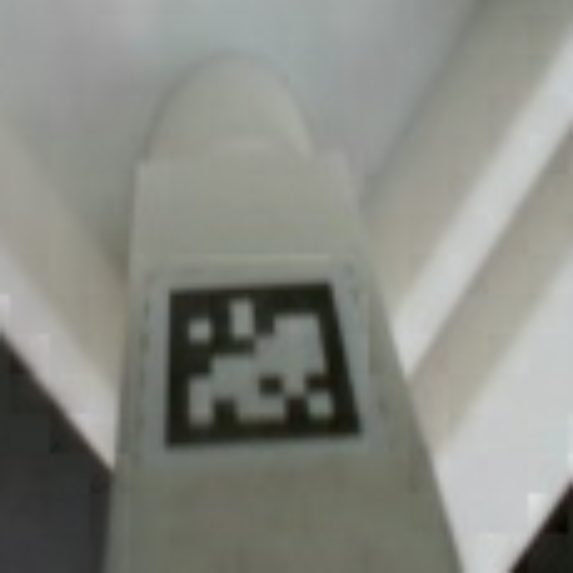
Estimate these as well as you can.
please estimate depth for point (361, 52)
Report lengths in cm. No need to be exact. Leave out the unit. 15
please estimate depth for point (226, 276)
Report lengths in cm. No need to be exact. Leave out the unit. 9
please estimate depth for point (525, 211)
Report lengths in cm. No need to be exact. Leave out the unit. 14
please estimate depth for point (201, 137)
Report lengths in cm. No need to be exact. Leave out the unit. 13
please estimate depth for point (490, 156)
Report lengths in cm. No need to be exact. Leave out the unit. 13
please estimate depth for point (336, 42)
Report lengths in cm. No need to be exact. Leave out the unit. 14
